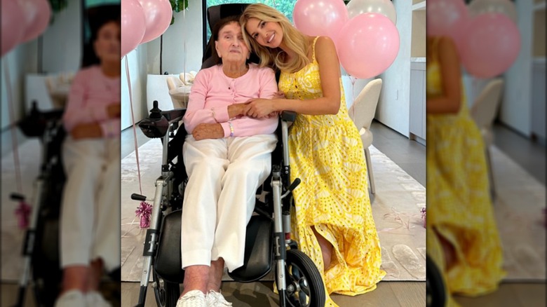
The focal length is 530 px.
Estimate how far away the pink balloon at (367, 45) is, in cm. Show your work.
Edge pixels: (367, 12), (367, 78)
Physical span ~ 27.5 cm
Span in the image = 78 - 12 = 66 px
Distance from the camera = focal length * physical span / span in the image = 530 * 27.5 / 66 = 220.8 cm
